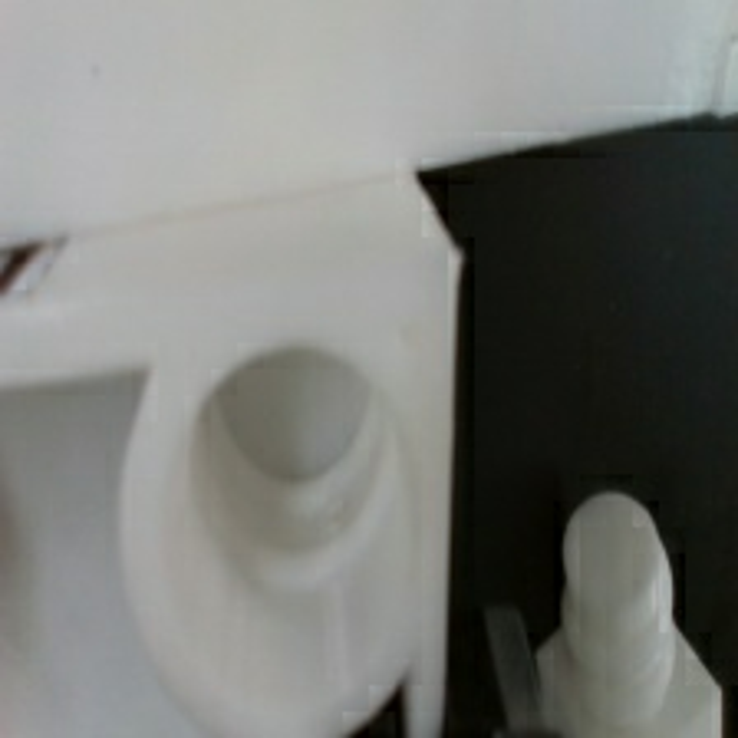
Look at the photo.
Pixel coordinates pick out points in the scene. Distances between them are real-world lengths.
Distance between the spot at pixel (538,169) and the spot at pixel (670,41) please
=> 0.036 m.
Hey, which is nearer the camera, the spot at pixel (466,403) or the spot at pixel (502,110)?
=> The spot at pixel (502,110).
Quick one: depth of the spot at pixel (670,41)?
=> 0.071 m.
